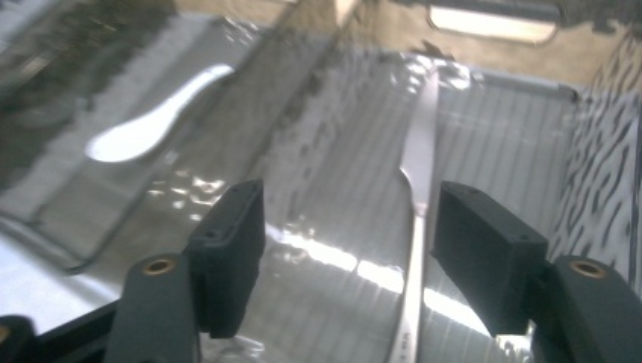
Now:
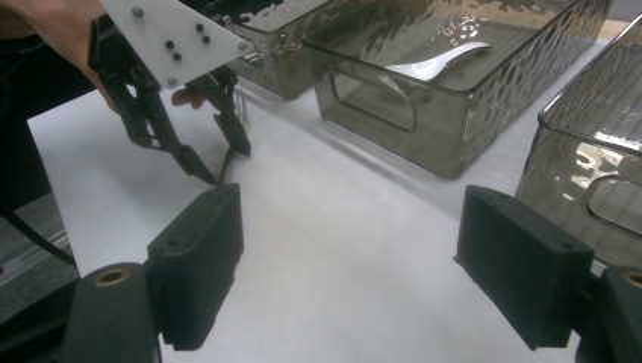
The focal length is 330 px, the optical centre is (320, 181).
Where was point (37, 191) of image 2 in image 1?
out of view
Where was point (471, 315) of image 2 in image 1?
out of view
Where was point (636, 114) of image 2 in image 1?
[364, 150]
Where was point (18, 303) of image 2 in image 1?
out of view
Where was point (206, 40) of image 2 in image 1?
out of view
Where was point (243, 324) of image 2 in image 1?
out of view
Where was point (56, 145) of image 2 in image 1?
out of view
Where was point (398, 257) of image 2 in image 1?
out of view
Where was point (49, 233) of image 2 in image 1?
out of view
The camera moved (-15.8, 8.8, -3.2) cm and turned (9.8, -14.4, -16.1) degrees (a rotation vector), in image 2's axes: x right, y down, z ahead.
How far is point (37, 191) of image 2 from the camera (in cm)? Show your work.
Same point in image 1: out of view, so can't triangulate
Depth ≈ 140.0 cm
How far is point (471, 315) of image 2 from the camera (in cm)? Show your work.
Same point in image 1: out of view, so can't triangulate
Depth ≈ 17.7 cm
